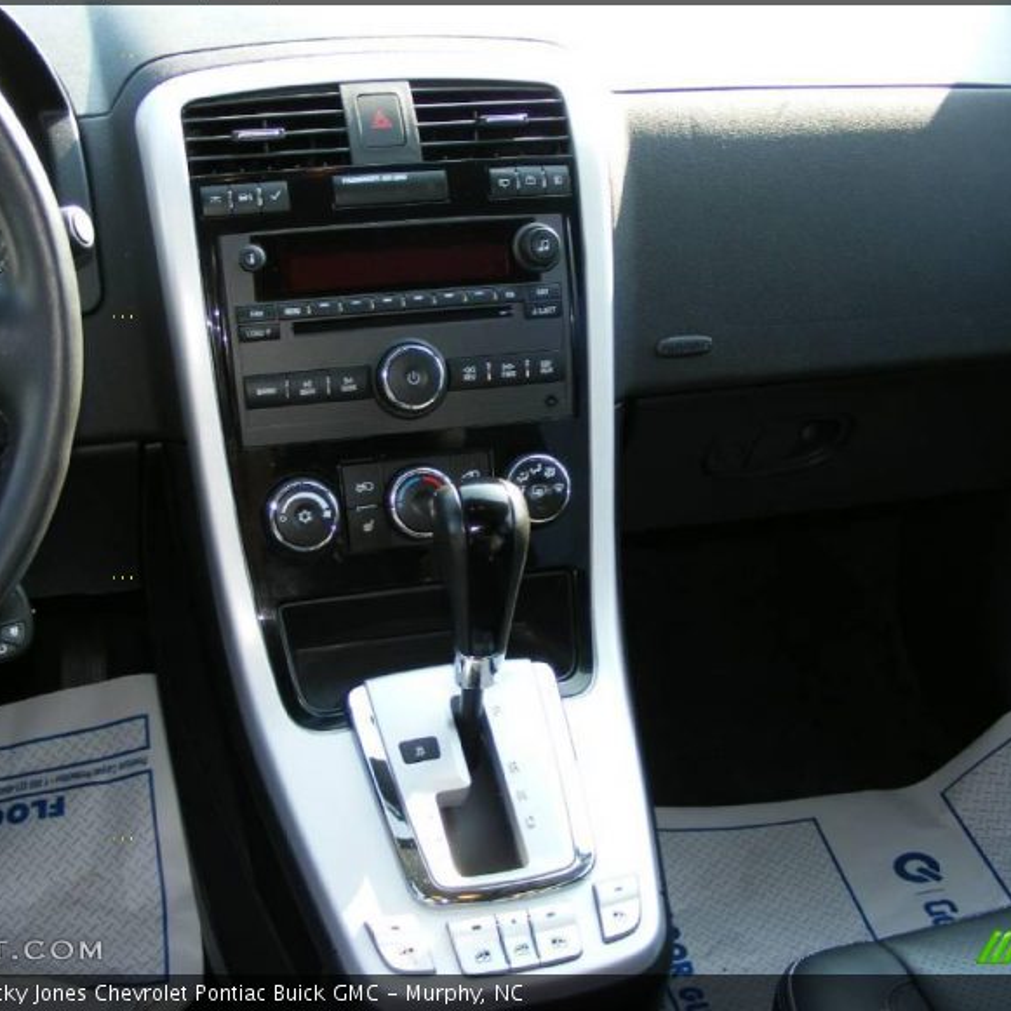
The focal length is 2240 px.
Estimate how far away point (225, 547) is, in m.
1.358
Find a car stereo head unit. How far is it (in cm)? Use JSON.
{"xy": [397, 326], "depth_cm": 138.0}
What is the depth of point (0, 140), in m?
1.118
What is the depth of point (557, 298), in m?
1.405
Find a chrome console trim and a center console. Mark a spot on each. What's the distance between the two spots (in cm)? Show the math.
Chrome console trim: at (331, 757), depth ~ 132.9 cm
Center console: at (416, 488), depth ~ 137.9 cm
Gap across the image ~ 16.8 cm
Depth gap = 137.9 - 132.9 = 5.0 cm
Straight-line distance = sqrt(gap across the image**2 + depth gap**2) = sqrt(16.8**2 + 5.0**2) = 17.5 cm
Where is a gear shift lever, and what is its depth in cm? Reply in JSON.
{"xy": [481, 580], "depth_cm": 123.9}
